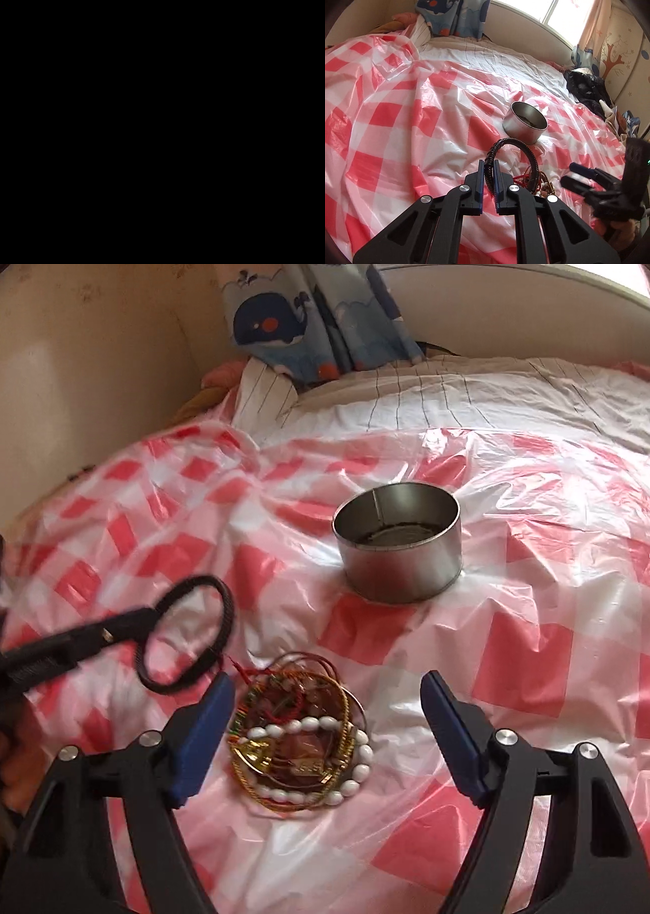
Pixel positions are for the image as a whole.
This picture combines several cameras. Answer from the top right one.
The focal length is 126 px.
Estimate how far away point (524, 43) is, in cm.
89.9
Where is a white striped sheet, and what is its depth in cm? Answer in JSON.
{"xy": [487, 57], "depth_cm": 62.0}
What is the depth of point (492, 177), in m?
0.11
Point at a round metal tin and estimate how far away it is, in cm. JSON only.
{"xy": [525, 126], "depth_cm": 23.7}
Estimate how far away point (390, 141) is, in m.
0.15
